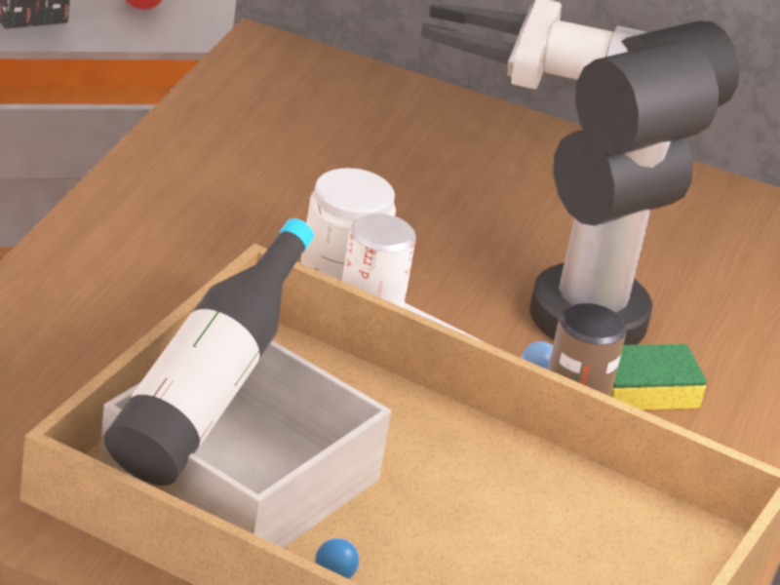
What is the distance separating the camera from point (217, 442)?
2.385 meters

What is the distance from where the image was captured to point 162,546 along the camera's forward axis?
2.222 meters

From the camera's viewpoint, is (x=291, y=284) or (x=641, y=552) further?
(x=291, y=284)

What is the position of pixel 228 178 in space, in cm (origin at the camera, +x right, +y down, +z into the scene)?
(-17.9, -12.6, 278.0)

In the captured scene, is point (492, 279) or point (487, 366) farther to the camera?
point (492, 279)

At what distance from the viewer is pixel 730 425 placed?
2.536 m

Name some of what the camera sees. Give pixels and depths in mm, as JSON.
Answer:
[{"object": "bottle", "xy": [204, 365], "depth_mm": 2254}, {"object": "ball", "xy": [338, 557], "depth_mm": 2225}]

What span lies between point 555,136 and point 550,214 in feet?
0.575

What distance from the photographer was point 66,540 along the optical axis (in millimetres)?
2248

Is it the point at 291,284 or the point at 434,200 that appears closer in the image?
the point at 291,284

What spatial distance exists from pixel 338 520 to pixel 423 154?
67.7cm

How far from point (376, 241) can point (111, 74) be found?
1.273 meters

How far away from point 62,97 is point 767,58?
119.6 centimetres

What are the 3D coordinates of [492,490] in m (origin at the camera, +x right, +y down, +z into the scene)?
(0.098, 0.189, 2.389)

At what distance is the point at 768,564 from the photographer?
236.4 centimetres

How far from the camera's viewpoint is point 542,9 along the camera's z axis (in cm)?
274.8

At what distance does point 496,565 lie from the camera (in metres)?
2.301

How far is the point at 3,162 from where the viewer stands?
3429mm
